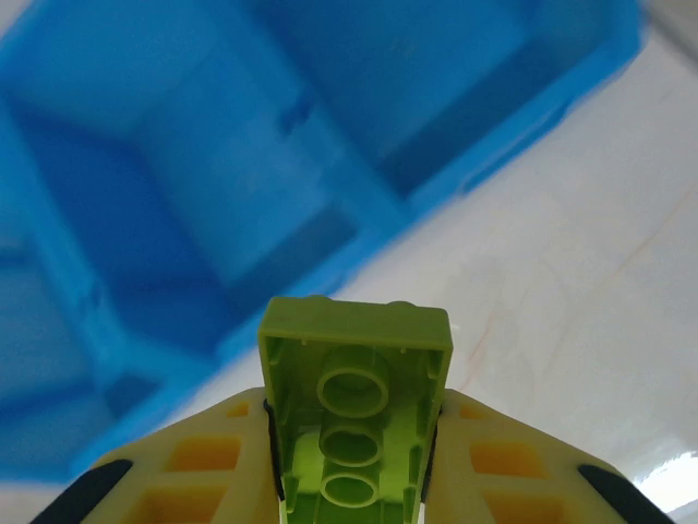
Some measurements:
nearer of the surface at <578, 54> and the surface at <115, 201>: surface at <578, 54>
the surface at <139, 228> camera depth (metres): 0.299
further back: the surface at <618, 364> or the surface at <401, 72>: surface at <401, 72>
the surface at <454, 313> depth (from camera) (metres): 0.285
